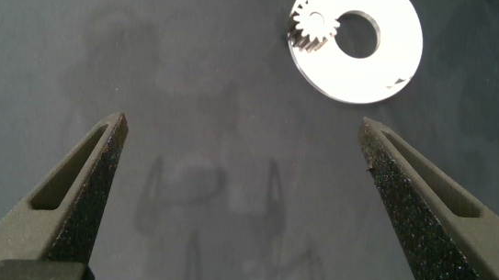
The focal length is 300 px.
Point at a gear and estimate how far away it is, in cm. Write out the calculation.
Position in the image: (312, 28)
Edges: (290, 17), (326, 41)
Size in the image = sqrt((326 - 290)^2 + (41 - 17)^2) = 43 px
Actual size: about 3.9 cm
Distance = focal length * actual size / size in the image = 300 * 3.9 / 43 = 27.2 cm
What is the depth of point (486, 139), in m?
0.305
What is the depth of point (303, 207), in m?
0.276
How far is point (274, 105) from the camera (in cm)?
28.4
